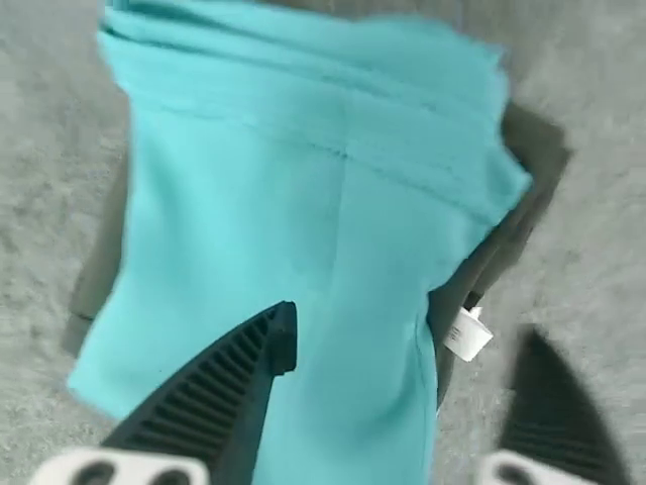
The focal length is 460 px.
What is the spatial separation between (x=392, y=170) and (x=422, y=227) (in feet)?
0.07

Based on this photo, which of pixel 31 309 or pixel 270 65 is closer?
pixel 270 65

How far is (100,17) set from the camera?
0.715ft

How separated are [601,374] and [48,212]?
12.21 inches

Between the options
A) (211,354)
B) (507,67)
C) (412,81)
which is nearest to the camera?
(211,354)

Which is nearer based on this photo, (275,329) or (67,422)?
(275,329)

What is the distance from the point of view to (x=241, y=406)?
0.300 ft

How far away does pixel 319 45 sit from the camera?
0.16 metres

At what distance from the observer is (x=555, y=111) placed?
0.750 feet

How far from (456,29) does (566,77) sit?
5.9cm

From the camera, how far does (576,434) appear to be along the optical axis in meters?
0.08

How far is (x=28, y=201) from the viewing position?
0.772 feet

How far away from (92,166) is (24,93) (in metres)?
0.05

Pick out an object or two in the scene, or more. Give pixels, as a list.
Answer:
- teal shirt [302, 223]

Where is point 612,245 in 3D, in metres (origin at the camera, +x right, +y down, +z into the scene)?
(0.154, 0.004, 0.242)

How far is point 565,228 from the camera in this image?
240mm

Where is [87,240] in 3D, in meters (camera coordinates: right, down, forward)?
(-0.121, 0.001, 0.239)

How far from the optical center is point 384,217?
6.31 inches
